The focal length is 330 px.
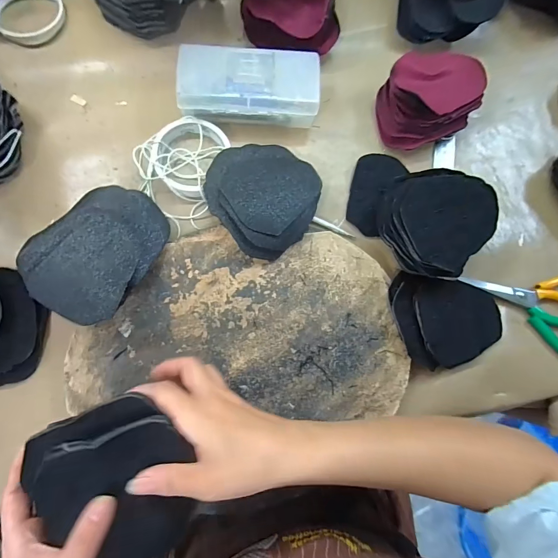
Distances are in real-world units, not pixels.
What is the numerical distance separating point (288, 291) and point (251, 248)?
6.2cm

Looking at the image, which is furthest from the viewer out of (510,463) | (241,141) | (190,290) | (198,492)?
(241,141)

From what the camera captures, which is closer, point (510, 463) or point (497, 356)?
point (510, 463)

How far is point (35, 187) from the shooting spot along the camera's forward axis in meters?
0.368

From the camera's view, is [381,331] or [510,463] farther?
[381,331]

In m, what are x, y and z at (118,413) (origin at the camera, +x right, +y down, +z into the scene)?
(-0.125, 0.105, 0.241)

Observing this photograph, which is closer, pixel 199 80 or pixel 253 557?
pixel 253 557

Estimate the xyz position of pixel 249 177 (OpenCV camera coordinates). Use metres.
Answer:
(-0.033, -0.109, 0.361)

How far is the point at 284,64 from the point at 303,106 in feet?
0.160

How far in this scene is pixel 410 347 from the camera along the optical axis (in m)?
0.355

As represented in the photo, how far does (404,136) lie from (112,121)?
1.154 ft

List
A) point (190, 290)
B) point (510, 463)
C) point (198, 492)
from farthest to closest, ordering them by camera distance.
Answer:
point (190, 290), point (510, 463), point (198, 492)

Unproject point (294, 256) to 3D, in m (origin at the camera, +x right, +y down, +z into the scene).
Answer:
(0.017, -0.024, 0.373)

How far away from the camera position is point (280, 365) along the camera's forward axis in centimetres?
34.3

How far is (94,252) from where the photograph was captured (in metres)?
0.306

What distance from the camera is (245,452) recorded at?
0.744 feet

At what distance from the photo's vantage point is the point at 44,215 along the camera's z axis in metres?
0.364

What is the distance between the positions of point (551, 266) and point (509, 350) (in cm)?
12.9

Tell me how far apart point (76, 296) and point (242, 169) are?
0.214m

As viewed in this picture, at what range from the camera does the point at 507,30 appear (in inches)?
18.39

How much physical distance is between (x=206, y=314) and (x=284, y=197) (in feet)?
0.497

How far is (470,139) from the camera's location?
1.514 ft

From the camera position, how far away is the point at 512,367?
383 millimetres
